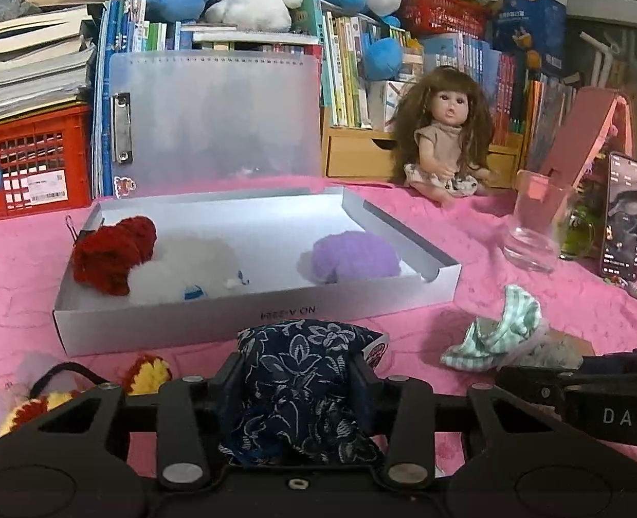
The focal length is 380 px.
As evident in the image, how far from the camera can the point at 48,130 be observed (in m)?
0.40

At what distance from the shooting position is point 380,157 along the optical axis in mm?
665

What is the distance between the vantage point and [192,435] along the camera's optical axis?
7.0cm

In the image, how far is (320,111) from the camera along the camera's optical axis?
588 mm

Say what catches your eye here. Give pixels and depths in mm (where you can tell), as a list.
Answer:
- red-and-yellow crocheted cord [148,372]
- navy floral pouch [299,382]: 134 mm
- white box [258,313]: 242 mm

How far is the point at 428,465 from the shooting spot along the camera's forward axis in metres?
0.06

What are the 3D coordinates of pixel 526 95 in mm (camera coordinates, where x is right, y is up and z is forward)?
(497, 388, 757)

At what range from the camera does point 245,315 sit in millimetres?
239

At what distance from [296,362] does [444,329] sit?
16.9cm

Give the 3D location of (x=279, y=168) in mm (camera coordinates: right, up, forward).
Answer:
(-60, 142, 589)

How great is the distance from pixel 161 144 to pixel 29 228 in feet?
0.72

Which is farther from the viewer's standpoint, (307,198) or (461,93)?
(461,93)

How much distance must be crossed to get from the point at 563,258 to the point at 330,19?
544mm

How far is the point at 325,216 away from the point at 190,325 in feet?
0.89

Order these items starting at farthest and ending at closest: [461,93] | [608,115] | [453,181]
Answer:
[453,181] → [461,93] → [608,115]

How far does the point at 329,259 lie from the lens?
12.02 inches

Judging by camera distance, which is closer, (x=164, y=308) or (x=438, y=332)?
(x=164, y=308)

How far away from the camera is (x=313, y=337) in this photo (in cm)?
15.6
